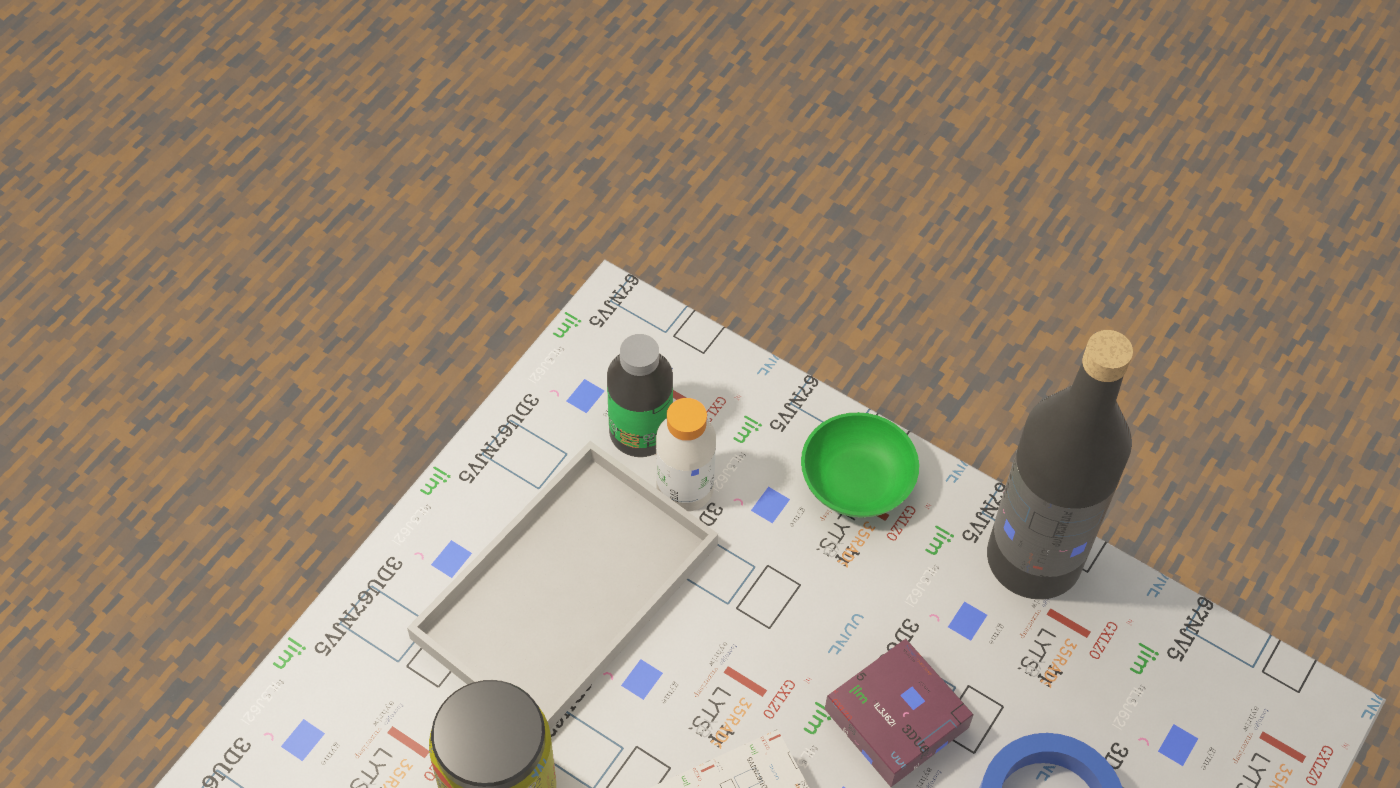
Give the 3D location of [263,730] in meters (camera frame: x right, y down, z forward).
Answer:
(-0.324, 0.250, 1.461)

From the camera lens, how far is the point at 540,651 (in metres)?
1.494

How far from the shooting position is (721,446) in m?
1.595

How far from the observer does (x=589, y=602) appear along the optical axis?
151.7 centimetres

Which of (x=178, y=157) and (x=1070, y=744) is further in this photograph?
(x=178, y=157)

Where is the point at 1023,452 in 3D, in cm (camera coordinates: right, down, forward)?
(23.0, 4.2, 139.5)

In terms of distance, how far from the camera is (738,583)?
5.022 ft

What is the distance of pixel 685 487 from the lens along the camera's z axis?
5.014 ft

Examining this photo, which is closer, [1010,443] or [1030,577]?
[1030,577]

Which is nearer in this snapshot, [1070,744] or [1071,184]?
[1070,744]

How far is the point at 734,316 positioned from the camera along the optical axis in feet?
8.588

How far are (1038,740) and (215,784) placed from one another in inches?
23.76

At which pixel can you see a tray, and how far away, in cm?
(565,583), 152.5 cm

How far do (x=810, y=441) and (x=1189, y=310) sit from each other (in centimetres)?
121.9

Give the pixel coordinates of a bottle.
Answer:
(638,395)

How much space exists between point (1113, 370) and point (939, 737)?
0.321m

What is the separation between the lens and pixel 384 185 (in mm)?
2721

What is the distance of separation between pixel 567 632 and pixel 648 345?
8.97 inches

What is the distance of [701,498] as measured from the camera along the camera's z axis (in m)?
1.552
